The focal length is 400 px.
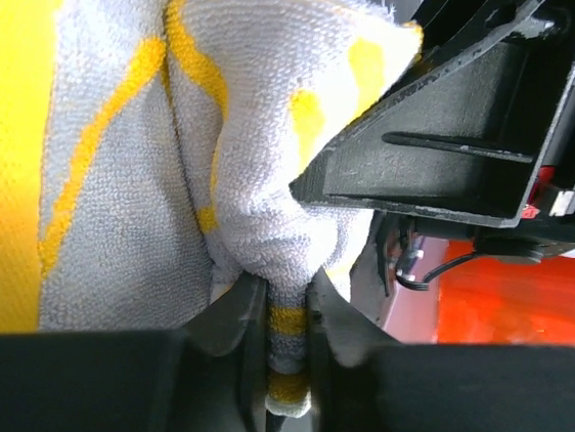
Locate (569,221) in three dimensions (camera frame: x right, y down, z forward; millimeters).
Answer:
(227, 5, 315)

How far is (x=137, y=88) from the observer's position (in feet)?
0.367

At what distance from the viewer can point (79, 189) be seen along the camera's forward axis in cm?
10.1

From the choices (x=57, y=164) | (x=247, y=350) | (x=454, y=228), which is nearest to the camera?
(x=247, y=350)

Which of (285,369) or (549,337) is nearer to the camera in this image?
(285,369)

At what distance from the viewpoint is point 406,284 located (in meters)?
0.367

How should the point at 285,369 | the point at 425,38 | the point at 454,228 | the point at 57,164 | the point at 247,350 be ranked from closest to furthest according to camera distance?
1. the point at 247,350
2. the point at 57,164
3. the point at 285,369
4. the point at 425,38
5. the point at 454,228

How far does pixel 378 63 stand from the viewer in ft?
0.364

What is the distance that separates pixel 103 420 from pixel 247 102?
86 mm

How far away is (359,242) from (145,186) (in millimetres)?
76

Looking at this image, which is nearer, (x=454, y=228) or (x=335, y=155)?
(x=335, y=155)

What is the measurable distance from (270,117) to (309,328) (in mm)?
56

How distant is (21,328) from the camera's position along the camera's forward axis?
0.088m

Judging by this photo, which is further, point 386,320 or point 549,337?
point 549,337

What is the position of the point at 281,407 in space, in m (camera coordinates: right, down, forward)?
(-0.002, 0.057, 0.118)

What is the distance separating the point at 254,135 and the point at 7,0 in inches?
2.18

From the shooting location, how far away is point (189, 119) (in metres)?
0.121

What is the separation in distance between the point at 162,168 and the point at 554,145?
0.432ft

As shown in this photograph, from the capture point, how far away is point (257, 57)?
10.2 centimetres

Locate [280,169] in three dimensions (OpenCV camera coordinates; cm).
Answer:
(-0.2, -1.3, 10.8)

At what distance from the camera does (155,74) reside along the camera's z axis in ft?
0.381

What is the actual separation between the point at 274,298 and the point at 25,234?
0.063m

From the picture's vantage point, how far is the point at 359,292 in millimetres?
318
